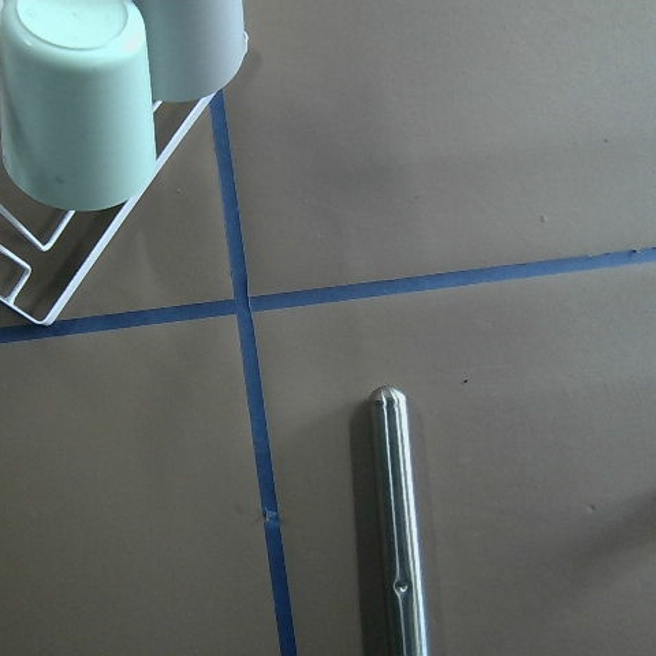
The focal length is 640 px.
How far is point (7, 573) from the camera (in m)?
0.382
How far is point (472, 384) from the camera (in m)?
0.410
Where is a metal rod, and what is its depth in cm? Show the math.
Position in the image: (405, 584)
Edge pixels: (382, 523), (417, 520)
Apparent span = sqrt((417 - 382)**2 + (523 - 520)**2) = 35 px
Physical span ~ 2.1 cm
Depth = focal length * physical span / apparent span = 640 * 2.1 / 35 = 38.4 cm
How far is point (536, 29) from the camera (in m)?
0.433
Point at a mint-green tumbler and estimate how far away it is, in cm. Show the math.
Position in the image: (74, 58)
Edge pixels: (2, 105), (151, 105)
Apparent span = 151 - 2 = 149 px
Physical span ~ 6.4 cm
Depth = focal length * physical span / apparent span = 640 * 6.4 / 149 = 27.5 cm
